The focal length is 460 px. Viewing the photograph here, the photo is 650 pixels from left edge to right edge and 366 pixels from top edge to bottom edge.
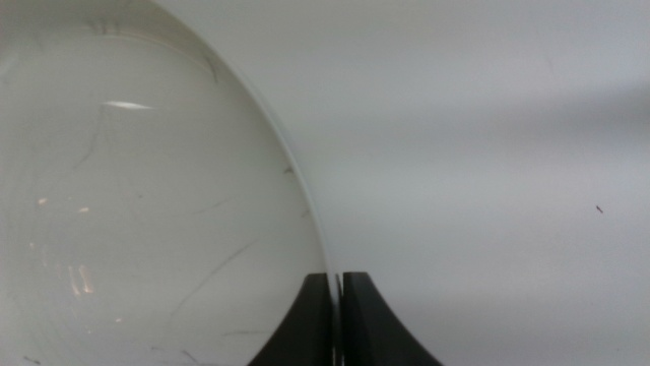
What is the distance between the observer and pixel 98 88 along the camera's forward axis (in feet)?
0.382

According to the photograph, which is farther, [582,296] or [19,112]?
[582,296]

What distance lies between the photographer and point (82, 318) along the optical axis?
12.4 centimetres

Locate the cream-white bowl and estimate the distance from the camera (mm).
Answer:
(142, 203), 119 mm

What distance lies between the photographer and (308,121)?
246 mm

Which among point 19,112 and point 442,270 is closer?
point 19,112

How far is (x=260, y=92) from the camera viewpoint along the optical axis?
0.252m

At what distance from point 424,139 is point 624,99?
10.2 centimetres

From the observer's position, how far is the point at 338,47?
251mm

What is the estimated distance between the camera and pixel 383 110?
0.245 metres

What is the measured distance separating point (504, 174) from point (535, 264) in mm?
48

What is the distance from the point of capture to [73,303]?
12.4 cm

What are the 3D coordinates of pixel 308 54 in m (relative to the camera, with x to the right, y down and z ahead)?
(-0.006, -0.072, 0.252)

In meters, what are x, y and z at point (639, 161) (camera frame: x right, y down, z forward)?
(0.161, -0.012, 0.231)

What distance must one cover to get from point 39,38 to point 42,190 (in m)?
0.039

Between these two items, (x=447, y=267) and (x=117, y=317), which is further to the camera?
(x=447, y=267)

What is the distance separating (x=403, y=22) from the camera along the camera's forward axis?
249 mm

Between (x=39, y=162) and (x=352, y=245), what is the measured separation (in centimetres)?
15.3
